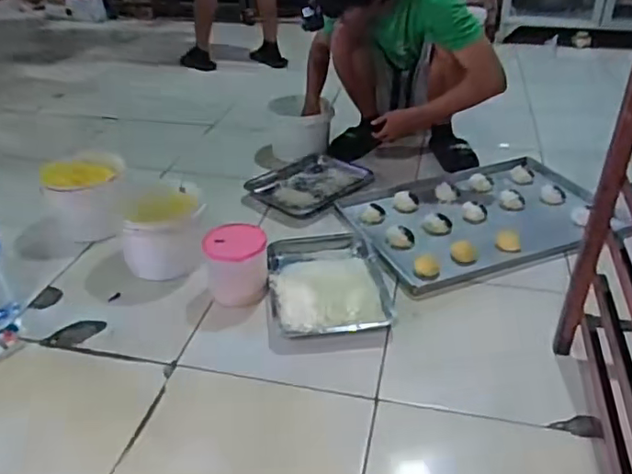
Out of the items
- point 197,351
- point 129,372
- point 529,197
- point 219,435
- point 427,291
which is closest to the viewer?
point 219,435

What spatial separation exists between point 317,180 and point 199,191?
1.295ft

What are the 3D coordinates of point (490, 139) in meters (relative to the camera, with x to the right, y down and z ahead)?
(0.697, -0.392, 2.270)

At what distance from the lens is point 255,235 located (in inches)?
51.27

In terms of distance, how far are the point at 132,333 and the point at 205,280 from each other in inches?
8.21

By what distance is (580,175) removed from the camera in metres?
1.79

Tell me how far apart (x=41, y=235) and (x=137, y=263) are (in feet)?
0.93

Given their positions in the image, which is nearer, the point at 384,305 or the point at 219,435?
the point at 219,435

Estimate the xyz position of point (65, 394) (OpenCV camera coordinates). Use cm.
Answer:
(-42.9, 27.0, 97.1)

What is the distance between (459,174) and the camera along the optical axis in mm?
1835

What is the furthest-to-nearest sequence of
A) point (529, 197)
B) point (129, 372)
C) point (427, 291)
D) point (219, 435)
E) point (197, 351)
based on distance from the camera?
point (529, 197) > point (427, 291) > point (197, 351) > point (129, 372) > point (219, 435)

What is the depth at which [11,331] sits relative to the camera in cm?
124.0

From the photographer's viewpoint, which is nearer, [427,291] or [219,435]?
[219,435]

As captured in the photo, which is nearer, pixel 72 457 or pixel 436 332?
pixel 72 457

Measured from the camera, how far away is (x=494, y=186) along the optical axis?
1.76m

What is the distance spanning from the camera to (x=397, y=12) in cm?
172.5

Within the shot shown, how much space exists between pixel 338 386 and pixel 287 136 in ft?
3.64

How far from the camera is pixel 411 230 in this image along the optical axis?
1.54 m

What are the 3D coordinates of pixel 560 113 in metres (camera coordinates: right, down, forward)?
(0.988, -0.499, 2.289)

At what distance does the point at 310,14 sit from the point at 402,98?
0.52 metres

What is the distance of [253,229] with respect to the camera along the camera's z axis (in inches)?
51.20

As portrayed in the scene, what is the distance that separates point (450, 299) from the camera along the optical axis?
4.173ft

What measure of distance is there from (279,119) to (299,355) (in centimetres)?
108.4
